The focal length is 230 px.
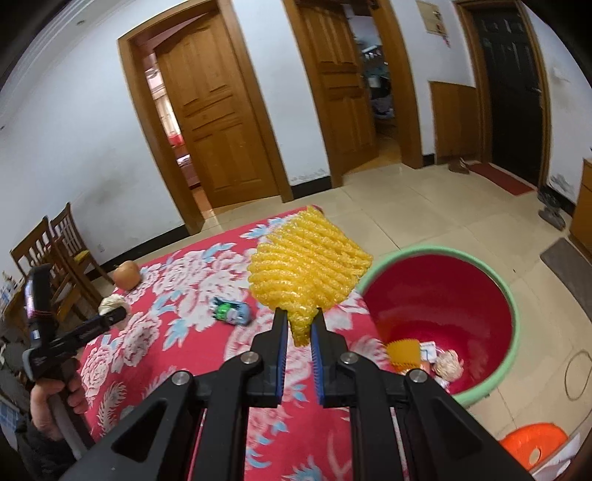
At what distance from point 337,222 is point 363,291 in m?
1.196

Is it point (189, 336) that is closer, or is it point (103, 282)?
point (189, 336)

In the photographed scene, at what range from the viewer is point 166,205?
1709 millimetres

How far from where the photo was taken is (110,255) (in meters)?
1.835

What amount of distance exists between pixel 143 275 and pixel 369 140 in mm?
2484

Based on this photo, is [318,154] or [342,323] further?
[318,154]

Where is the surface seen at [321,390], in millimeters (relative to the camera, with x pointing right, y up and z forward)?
(9, -47, 70)

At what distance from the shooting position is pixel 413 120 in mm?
1620

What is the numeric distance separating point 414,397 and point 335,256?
87mm

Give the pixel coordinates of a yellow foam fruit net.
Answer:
(307, 274)

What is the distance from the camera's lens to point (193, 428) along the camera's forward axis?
53 mm

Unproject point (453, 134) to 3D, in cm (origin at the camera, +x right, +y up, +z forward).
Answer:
(160.8, 125.9, 165.8)

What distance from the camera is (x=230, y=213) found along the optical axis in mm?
2052

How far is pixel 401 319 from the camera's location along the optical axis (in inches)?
15.66

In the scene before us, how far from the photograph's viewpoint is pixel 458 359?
1.124 ft

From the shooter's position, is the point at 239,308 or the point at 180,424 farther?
the point at 239,308

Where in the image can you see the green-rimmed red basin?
(513, 322)

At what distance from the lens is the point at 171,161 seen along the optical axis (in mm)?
1592

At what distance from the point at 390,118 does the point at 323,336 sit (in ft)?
12.470
